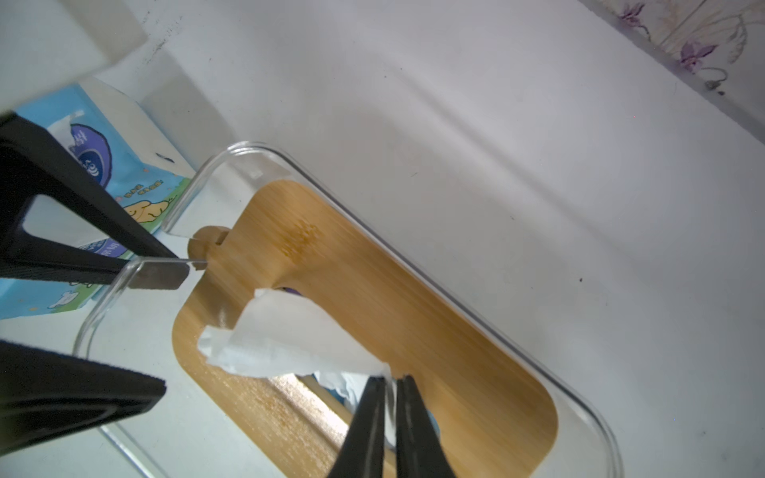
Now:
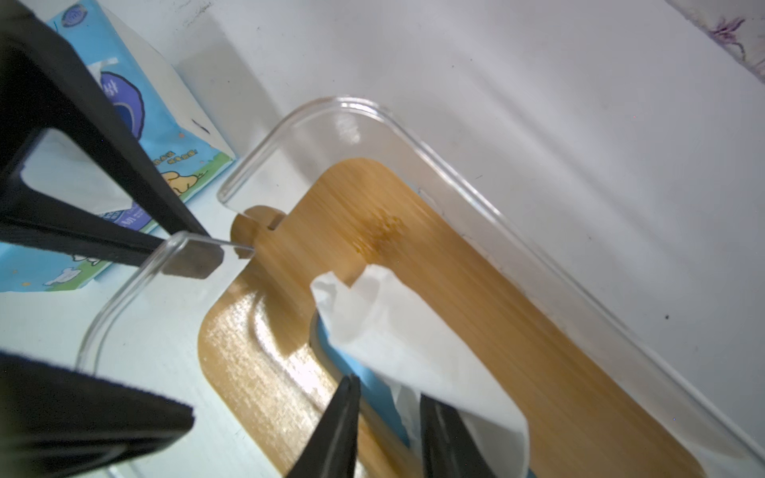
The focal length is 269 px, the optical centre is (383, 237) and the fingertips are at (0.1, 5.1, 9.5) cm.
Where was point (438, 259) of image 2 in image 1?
[346, 255]
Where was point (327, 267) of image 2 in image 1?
[263, 269]
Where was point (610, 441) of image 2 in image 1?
[484, 381]
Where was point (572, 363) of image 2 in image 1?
[454, 325]
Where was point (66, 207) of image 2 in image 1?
[58, 246]
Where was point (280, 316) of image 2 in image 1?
[231, 312]
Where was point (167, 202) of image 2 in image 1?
[133, 234]
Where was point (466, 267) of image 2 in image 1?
[369, 260]
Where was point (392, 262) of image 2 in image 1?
[312, 261]
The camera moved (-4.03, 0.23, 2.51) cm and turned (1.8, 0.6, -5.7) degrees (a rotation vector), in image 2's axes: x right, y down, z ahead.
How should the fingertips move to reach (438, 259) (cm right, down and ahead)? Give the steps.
Same point in image 1: (346, 255)
Lens distortion: small
With the camera's turn undone = (346, 255) rotated by (-1.8, -0.6, 5.7) degrees = (341, 260)
Shift in x = 341 - 438 = -97 px
Pixels from centre = 341 - 383 = -42 px
Depth = (focal length * move right - pixels from centre * move ahead) / shift = (269 * (-4.03) - (-42) * 2.51) / (-97) = (-1084.07 - (-105.42)) / (-97) = -978.65 / (-97) = 10.1 cm
Right of the camera = (x - centre x) * depth / focal length = (438 - 383) * 10.1 / 269 = 2.1 cm
Down from the camera = (y - centre y) * depth / focal length = (259 - 237) * 10.1 / 269 = 0.8 cm
From the fingertips = (right, down, depth) - fingertips = (2.1, 0.8, 10.1) - (0.1, 5.1, 9.5) = (2.0, -4.3, 0.6) cm
If I closed now, would that point be between the fingertips? no
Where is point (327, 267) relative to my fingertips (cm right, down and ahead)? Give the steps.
Same point in image 1: (263, 269)
Lens distortion: small
With the camera's turn undone = (263, 269) rotated by (-1.8, -0.6, 5.7) degrees = (256, 265)
Shift in x = 256 - 327 = -71 px
Pixels from centre = 256 - 383 = -127 px
Depth = (focal length * move right - pixels from centre * move ahead) / shift = (269 * (-4.03) - (-127) * 2.51) / (-71) = (-1084.07 - (-318.77)) / (-71) = -765.3 / (-71) = 10.8 cm
Right of the camera = (x - centre x) * depth / focal length = (327 - 383) * 10.8 / 269 = -2.2 cm
Down from the camera = (y - centre y) * depth / focal length = (267 - 237) * 10.8 / 269 = 1.2 cm
From the fingertips = (right, down, depth) - fingertips = (-2.2, 1.2, 10.8) - (0.1, 5.1, 9.5) = (-2.3, -3.9, 1.3) cm
If I closed now, would that point be between the fingertips? no
